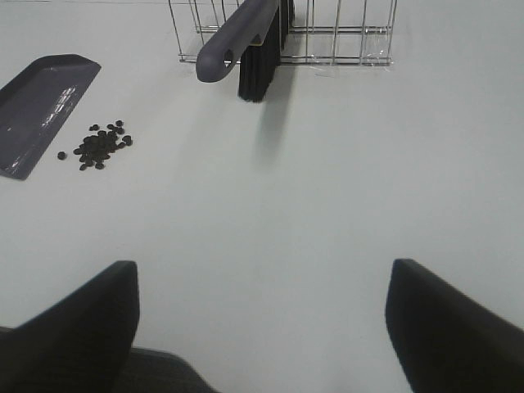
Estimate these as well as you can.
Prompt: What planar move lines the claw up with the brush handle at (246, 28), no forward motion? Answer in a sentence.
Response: Correction is 8 mm left and 70 mm up.

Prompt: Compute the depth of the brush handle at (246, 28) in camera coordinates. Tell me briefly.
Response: Close to 394 mm.

